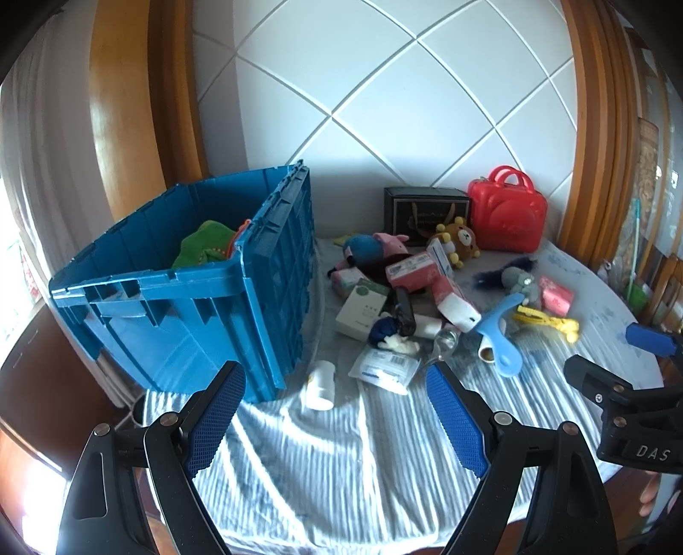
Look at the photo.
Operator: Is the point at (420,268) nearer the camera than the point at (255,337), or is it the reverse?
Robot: the point at (255,337)
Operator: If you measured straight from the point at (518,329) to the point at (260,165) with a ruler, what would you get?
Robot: 0.91 m
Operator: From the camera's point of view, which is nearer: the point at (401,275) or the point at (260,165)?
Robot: the point at (401,275)
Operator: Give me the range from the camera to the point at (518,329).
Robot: 0.51 m
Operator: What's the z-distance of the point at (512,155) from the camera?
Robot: 0.76 m
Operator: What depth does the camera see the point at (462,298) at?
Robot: 0.46 m
